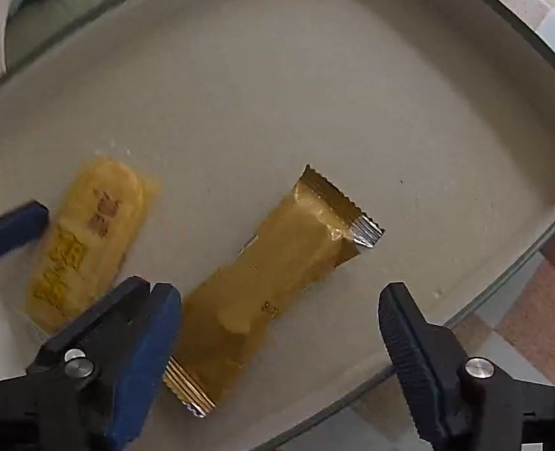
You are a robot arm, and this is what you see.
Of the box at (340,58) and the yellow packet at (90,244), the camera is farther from the box.
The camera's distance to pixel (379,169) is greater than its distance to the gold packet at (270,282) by 0.025 m.
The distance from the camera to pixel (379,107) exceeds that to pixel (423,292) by 0.023 m.
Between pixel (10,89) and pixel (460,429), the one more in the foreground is pixel (460,429).
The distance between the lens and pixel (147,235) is 0.168 m.
